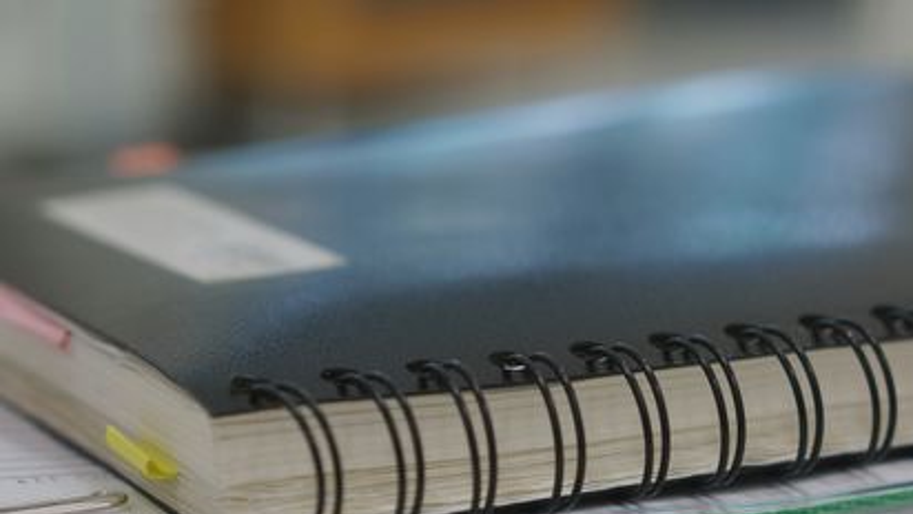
<question>Which has the larger depth value, the white label sticker or pixel column 193, row 413?</question>
<answer>the white label sticker</answer>
<question>Okay, pixel column 173, row 388 versus pixel column 198, row 182: which one's closer to the camera?</question>
<answer>pixel column 173, row 388</answer>
<question>how far is it pixel column 193, row 413 to the white label sticker at column 187, row 233</question>
<answer>9.9 cm</answer>
<question>Give me the range from the camera to pixel column 353, row 486.</question>
<answer>46.9 cm</answer>
